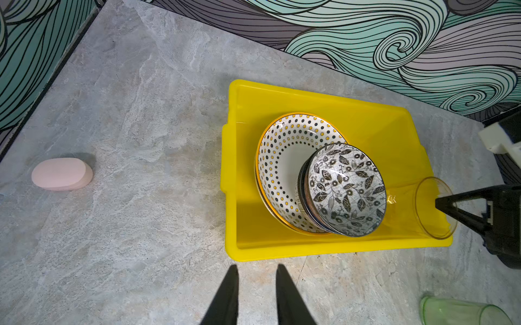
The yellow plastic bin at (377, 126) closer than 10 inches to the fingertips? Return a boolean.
false
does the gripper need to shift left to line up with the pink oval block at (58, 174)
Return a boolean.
true
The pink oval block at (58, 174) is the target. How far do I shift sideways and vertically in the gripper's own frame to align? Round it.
left by 0.27 meters / down by 0.03 meters
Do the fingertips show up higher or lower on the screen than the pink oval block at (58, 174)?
lower
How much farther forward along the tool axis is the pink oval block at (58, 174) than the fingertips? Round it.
0.16 meters
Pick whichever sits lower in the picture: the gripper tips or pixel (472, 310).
pixel (472, 310)
